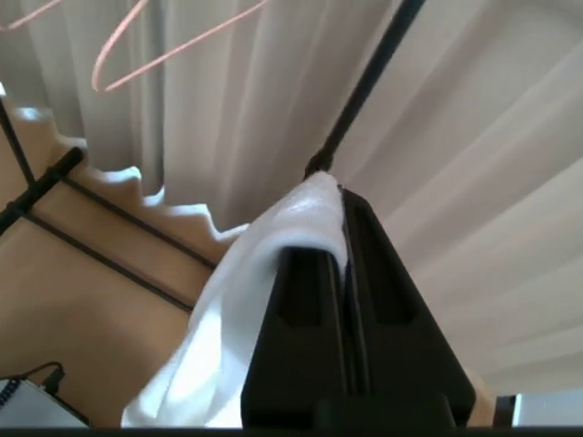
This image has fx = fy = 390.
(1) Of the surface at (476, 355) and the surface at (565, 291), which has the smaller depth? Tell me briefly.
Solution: Closer: the surface at (565, 291)
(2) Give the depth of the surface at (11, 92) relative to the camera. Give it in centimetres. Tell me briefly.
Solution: Approximately 136.0cm.
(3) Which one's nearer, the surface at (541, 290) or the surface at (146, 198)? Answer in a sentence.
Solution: The surface at (541, 290) is the nearer one.
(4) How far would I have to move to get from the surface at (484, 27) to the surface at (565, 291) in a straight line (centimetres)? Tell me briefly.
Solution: Approximately 63.7cm.
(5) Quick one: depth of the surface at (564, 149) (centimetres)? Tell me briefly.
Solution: Somewhere near 62.1cm.
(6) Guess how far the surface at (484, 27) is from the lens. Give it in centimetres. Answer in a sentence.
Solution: The surface at (484, 27) sits about 57.5cm away.
